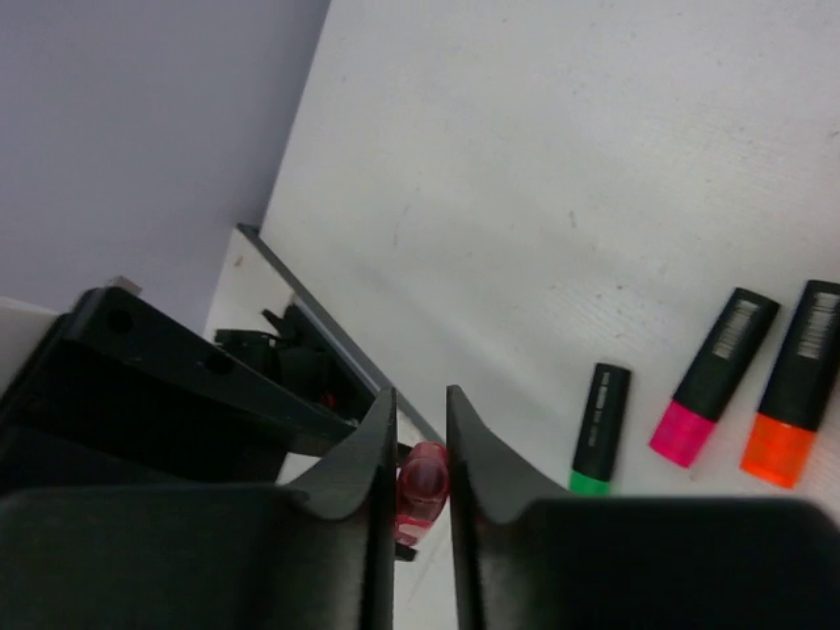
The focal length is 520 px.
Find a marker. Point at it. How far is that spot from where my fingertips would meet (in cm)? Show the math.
Where the fingertips would meet: at (425, 385), depth: about 14.9 cm
Marker: at (722, 361), depth: about 27.8 cm
Forward = object depth - fingertip depth = 27.8 - 14.9 = 12.9 cm
Right of the fingertips: about 16.0 cm
Down from the fingertips: about 0.3 cm
Distance = sqrt(forward^2 + right^2 + down^2) = sqrt(12.9^2 + 16.0^2 + 0.3^2) = 20.6 cm
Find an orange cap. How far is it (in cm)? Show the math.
Position in the image: (777, 452)
Edge pixels: (767, 480), (786, 424)
Size in the image = sqrt((786 - 767)^2 + (480 - 424)^2) = 59 px
Physical size: about 3.0 cm
Distance from the camera = focal length * physical size / size in the image = 520 * 3.0 / 59 = 26.4 cm
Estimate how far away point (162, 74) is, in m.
0.582
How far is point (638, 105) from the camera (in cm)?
33.1
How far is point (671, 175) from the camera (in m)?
0.315
